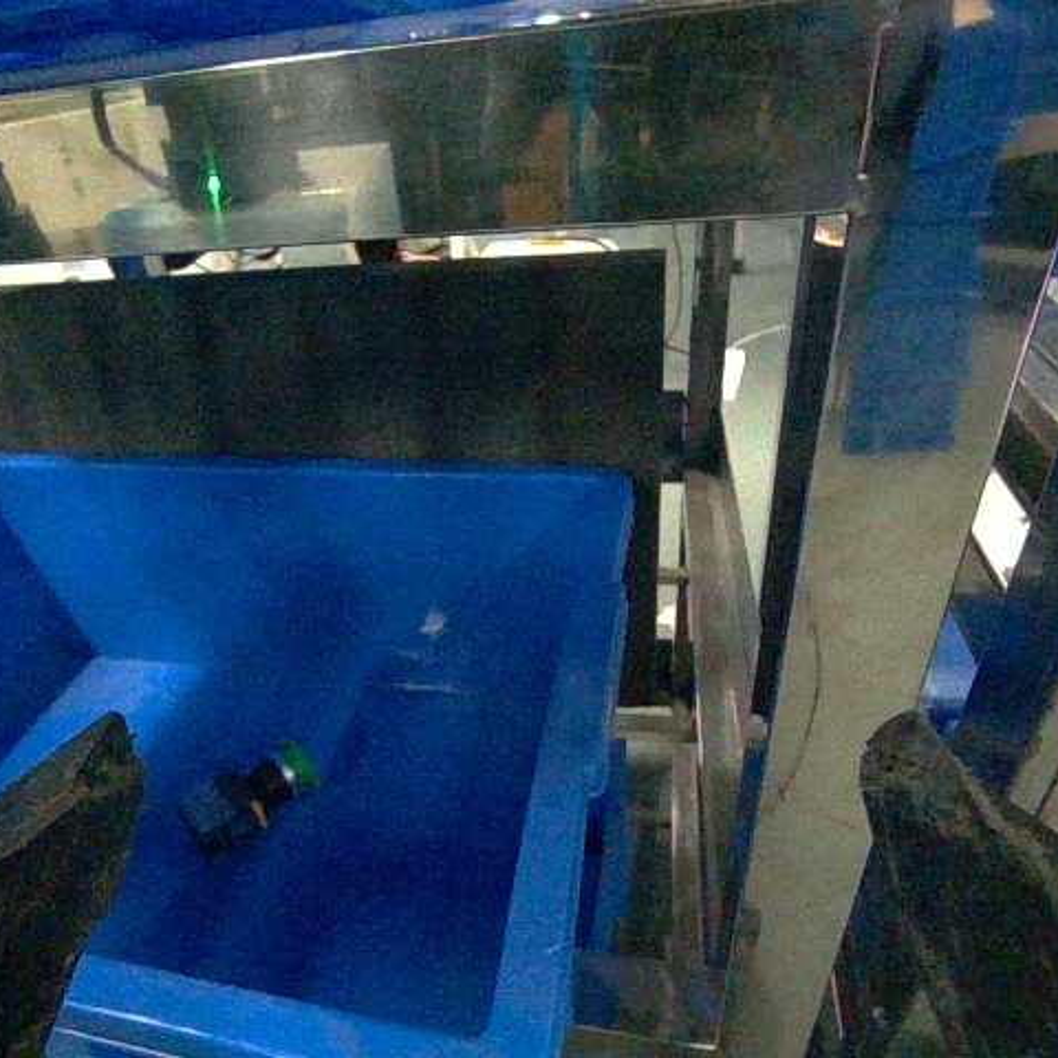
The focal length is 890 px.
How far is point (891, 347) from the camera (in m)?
0.182
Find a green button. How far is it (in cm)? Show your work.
Pixel: (250, 794)
Endpoints: (191, 830), (308, 764)
Apparent size = √((308 - 191)² + (830 - 764)²) = 134 px
True size ≈ 7.3 cm
Distance from the camera = focal length · true size / apparent size = 890 · 7.3 / 134 = 48.5 cm
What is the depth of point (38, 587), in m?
0.655
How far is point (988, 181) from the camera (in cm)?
16.1
